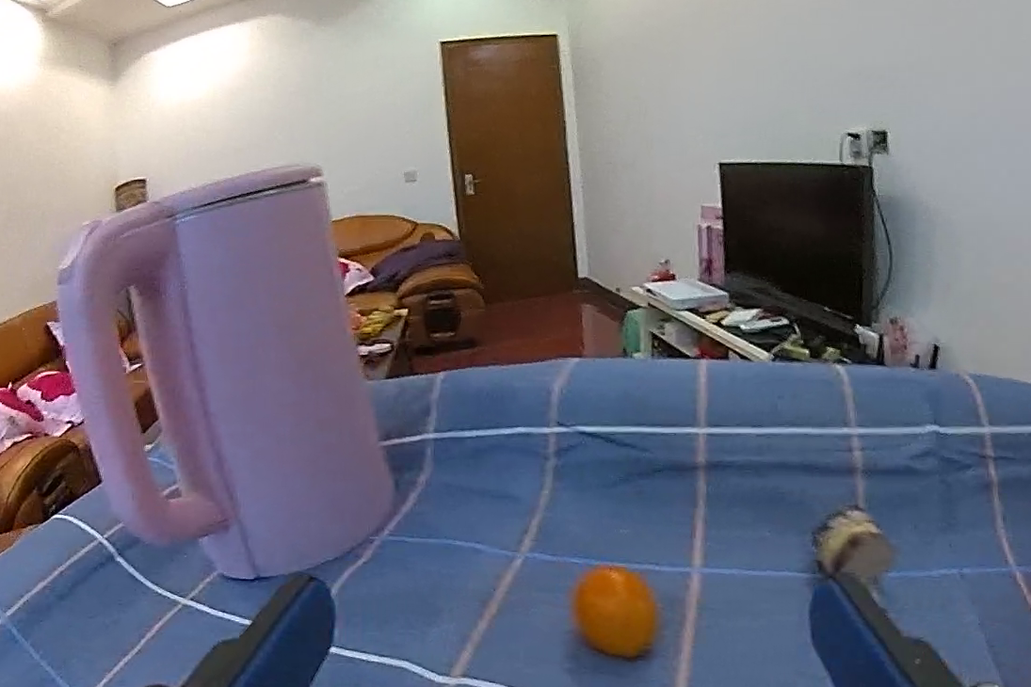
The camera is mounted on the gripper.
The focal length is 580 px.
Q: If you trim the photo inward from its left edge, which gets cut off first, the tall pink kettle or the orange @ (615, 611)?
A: The tall pink kettle.
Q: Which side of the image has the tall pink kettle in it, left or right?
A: Left.
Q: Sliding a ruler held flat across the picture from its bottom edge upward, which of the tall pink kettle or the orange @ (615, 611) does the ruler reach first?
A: The orange.
